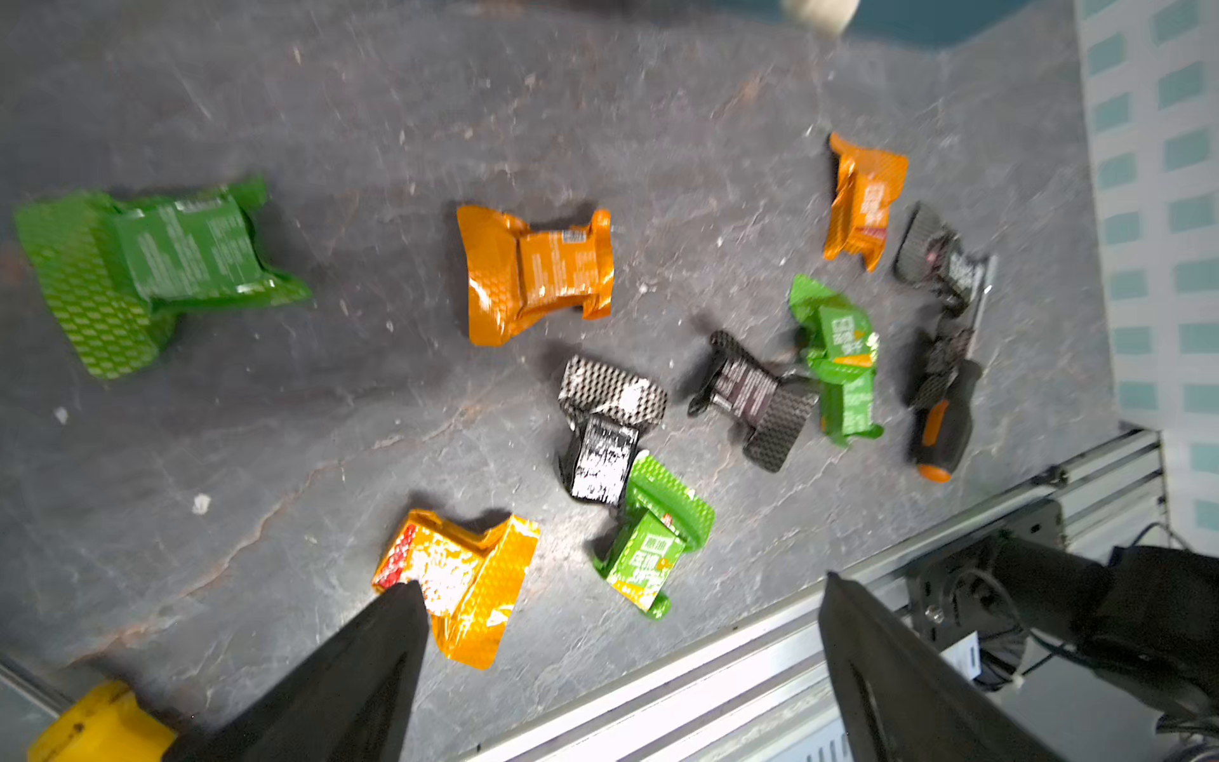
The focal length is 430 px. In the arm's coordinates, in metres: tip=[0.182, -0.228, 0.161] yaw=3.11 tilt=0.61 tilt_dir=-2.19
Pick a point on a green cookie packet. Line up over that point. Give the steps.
Green cookie packet: pixel (844, 342)
Going straight down, the gripper lands at: (517, 474)
Error right in the picture ≈ 0.207 m
Error up in the picture ≈ 0.072 m
Picture right, in the arm's axes = (cos(yaw), sin(yaw)) = (cos(3.11), sin(3.11)) = (-1.000, 0.032)
Picture up, in the arm's axes = (-sin(yaw), cos(yaw)) = (-0.032, -1.000)
Move = error right × picture right + error up × picture up = 0.207 × (-1.000, 0.032) + 0.072 × (-0.032, -1.000) = (-0.209, -0.065) m
Target = tip + move = (0.182, -0.228) + (-0.209, -0.065) = (-0.027, -0.293) m
Length of the move = √((-0.209)² + (-0.065)²) = 0.219 m
Lined up before the move (within 0.02 m)? 0.219 ≥ 0.02, so no
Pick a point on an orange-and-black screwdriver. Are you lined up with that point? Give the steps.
Orange-and-black screwdriver: pixel (941, 446)
Going straight down, the gripper lands at: (517, 474)
Error right in the picture ≈ 0.310 m
Error up in the picture ≈ 0.001 m
Picture right, in the arm's axes = (cos(yaw), sin(yaw)) = (cos(3.11), sin(3.11)) = (-1.000, 0.032)
Picture up, in the arm's axes = (-sin(yaw), cos(yaw)) = (-0.032, -1.000)
Move = error right × picture right + error up × picture up = 0.310 × (-1.000, 0.032) + 0.001 × (-0.032, -1.000) = (-0.310, 0.009) m
Target = tip + move = (0.182, -0.228) + (-0.310, 0.009) = (-0.128, -0.219) m
Length of the move = √((-0.310)² + 0.009²) = 0.310 m
Lined up (within 0.02 m)? 0.310 ≥ 0.02, so no
